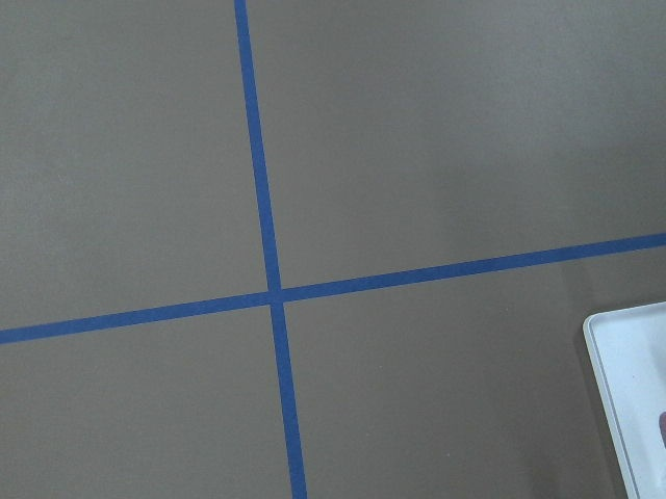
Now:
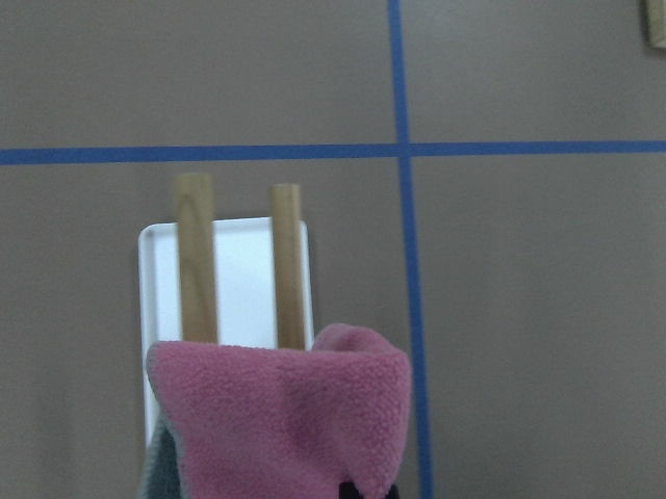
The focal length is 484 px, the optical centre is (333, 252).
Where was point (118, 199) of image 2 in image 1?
[552, 294]
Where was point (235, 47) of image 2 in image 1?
[617, 152]
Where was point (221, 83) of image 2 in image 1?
[613, 184]
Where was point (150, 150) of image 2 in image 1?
[569, 249]
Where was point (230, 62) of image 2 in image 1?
[616, 165]
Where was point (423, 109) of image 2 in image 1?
out of view
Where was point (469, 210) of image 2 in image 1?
out of view
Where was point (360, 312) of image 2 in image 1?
out of view
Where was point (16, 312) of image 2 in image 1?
[492, 400]
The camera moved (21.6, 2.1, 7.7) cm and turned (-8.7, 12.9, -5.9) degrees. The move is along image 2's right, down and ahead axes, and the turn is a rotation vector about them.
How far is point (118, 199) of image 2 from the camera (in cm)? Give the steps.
Match in image 1: (552, 294)
Lens distortion: small
Without the rotation = (552, 294) rotated by (8.7, -12.9, 5.9) degrees = (429, 235)
Disparity in x = 429 - 118 = 311 px
Pixels from centre = 429 - 333 = 96 px
Depth = (focal length · move right - pixels from centre · move ahead) / disparity = (484 · 21.6 - 96 · 7.7) / 311 = (10454.4 - 739.2) / 311 = 9715.2 / 311 = 31.2 cm
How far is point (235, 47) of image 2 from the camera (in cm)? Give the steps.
Match in image 1: (617, 152)
Lens distortion: small
Without the rotation = (617, 152) rotated by (8.7, -12.9, 5.9) degrees = (505, 110)
Disparity in x = 505 - 235 = 270 px
Pixels from centre = 505 - 333 = 172 px
Depth = (focal length · move right - pixels from centre · move ahead) / disparity = (484 · 21.6 - 172 · 7.7) / 270 = (10454.4 - 1324.4) / 270 = 9130 / 270 = 33.8 cm
